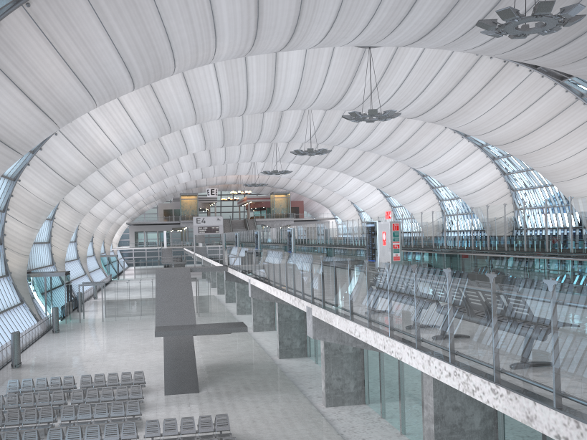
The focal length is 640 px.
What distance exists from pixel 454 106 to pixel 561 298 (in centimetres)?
4789

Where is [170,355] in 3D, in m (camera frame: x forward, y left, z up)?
(29.20, 5.69, -6.27)

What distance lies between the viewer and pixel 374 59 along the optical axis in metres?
45.2

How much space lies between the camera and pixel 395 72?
46.7 meters

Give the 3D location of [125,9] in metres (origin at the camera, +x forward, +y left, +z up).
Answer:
(25.33, 6.65, 8.34)

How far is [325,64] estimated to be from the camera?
148 ft

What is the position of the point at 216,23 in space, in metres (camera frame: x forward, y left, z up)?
(28.21, 3.42, 8.69)

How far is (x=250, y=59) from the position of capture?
43.1 metres

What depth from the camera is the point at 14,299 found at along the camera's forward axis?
44.0 meters

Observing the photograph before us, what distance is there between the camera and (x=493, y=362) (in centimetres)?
613

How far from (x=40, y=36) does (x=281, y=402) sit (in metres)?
16.9

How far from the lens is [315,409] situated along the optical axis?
2341 centimetres

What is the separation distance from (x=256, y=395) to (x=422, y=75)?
29.9 m

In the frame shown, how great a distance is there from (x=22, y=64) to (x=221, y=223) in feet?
40.8

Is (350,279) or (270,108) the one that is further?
(270,108)

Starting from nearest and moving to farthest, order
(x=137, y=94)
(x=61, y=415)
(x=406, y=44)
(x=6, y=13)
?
(x=61, y=415), (x=6, y=13), (x=406, y=44), (x=137, y=94)

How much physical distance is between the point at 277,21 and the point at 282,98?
19.0 metres

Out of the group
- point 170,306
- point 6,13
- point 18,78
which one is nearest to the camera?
point 6,13

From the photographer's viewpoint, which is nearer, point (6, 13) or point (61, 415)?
point (61, 415)

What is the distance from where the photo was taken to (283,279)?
16.9m

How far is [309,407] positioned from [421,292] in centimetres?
1707

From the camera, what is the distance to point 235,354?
34923 mm

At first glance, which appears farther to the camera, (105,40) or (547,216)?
(105,40)
